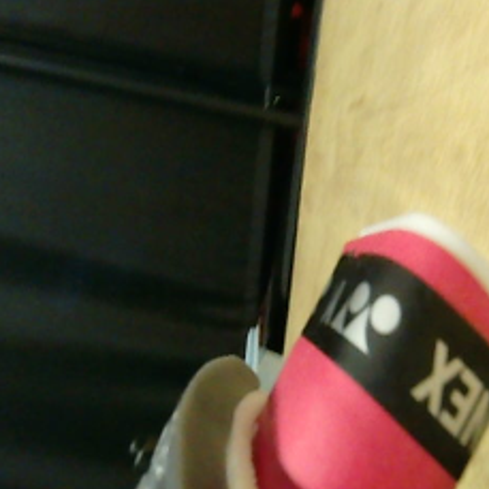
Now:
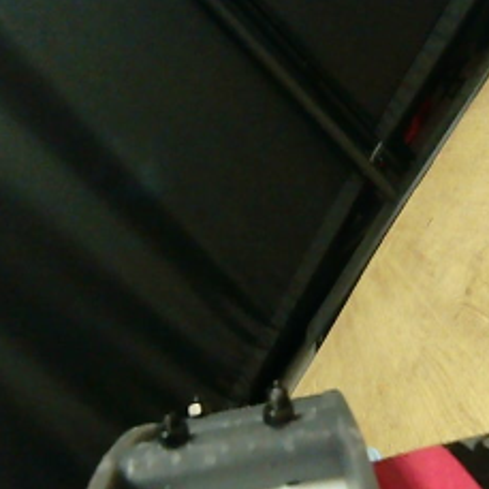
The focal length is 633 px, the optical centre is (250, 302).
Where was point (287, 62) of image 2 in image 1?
[155, 56]
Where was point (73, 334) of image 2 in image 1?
[81, 377]
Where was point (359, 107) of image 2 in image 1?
[237, 64]
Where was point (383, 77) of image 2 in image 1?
[245, 28]
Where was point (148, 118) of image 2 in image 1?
[59, 161]
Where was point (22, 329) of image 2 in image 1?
[36, 392]
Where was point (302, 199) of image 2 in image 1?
[225, 168]
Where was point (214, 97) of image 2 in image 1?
[107, 116]
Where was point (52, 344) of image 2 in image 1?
[67, 394]
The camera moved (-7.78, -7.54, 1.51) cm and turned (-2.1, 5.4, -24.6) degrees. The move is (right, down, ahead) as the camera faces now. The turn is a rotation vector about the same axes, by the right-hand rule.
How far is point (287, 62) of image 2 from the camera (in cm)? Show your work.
In image 1: (155, 56)
Lens distortion: small
Without the rotation = (155, 56) rotated by (2.1, -5.4, 24.6) degrees = (213, -4)
Disparity in x = 213 - 287 = -74 px
Pixels from centre = 213 - 250 = -37 px
Depth = (focal length × move right - pixels from centre × move ahead) / disparity = (633 × (-7.78) - (-37) × 1.51) / (-74) = (-4924.74 - (-55.87)) / (-74) = -4868.87 / (-74) = 65.8 cm
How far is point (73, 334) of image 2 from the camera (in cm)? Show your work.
In image 1: (81, 377)
Lens distortion: small
Without the rotation = (81, 377) rotated by (2.1, -5.4, 24.6) degrees = (6, 264)
Disparity in y = 264 - 334 = -70 px
Pixels from centre = 264 - 302 = -38 px
Depth = (focal length × move down - pixels from centre × move ahead) / disparity = (633 × (-7.54) - (-38) × 1.51) / (-70) = (-4772.82 - (-57.38)) / (-70) = -4715.44 / (-70) = 67.4 cm
